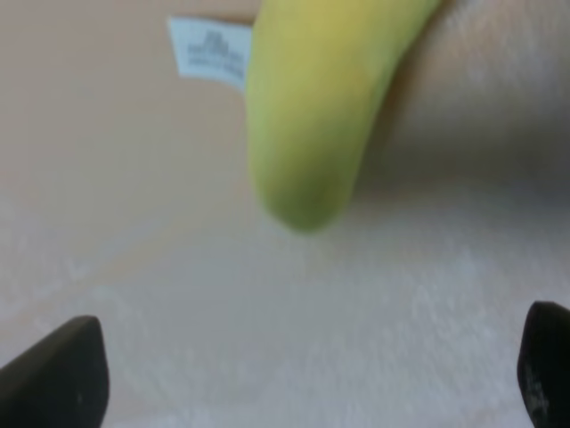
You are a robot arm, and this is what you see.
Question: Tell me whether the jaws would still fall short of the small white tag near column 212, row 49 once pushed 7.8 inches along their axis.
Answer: no

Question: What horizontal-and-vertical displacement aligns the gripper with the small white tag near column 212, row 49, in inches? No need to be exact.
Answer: Move 1 inch to the left and 2 inches up to align with the small white tag near column 212, row 49.

